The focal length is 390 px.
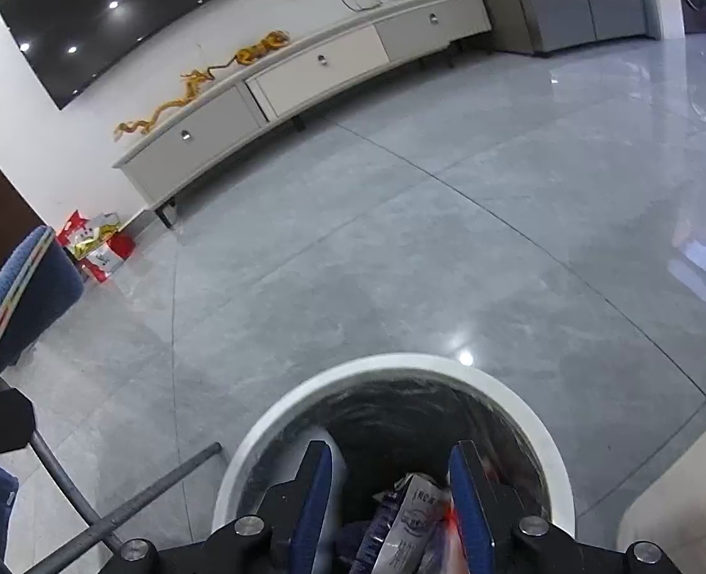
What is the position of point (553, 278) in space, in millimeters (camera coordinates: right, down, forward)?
(325, -24, 579)

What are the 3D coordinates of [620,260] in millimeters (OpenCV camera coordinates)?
(445, -63, 546)

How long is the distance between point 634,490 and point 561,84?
1.348 meters

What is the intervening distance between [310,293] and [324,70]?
1154mm

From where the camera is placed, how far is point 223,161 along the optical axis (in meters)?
1.691

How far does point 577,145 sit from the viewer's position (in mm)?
821

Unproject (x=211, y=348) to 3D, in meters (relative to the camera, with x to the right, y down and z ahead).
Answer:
(-0.326, 0.129, 0.841)

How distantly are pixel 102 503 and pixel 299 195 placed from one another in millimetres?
1007

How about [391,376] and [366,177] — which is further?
[366,177]

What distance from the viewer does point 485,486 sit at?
0.290 feet

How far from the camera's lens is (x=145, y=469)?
2.224 feet

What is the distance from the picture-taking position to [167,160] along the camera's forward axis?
1.443 m

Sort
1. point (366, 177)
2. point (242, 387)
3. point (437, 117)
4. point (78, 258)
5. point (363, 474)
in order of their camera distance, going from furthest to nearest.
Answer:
point (78, 258) → point (437, 117) → point (366, 177) → point (242, 387) → point (363, 474)

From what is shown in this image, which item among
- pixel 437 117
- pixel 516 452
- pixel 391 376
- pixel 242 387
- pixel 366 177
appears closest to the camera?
pixel 516 452

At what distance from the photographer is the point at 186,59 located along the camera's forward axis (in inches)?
57.20

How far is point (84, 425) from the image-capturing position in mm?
919

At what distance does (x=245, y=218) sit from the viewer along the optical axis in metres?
1.235

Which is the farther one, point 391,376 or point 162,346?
point 162,346

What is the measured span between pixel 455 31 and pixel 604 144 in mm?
1124

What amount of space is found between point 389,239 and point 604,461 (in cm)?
59.9

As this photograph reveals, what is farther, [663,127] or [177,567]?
[663,127]

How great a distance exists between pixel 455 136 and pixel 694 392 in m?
0.929

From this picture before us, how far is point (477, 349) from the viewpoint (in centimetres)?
55.0
